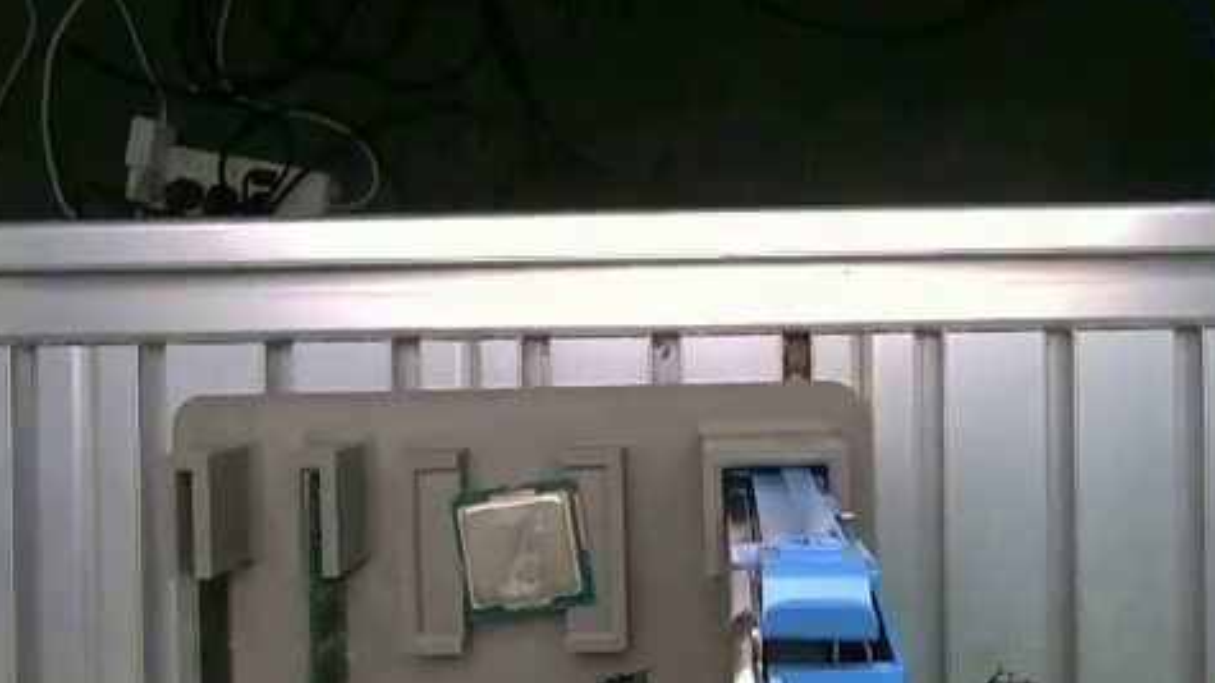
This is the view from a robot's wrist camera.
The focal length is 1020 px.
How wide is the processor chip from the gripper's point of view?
I'd estimate 35 mm.

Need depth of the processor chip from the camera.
289 mm, roughly.

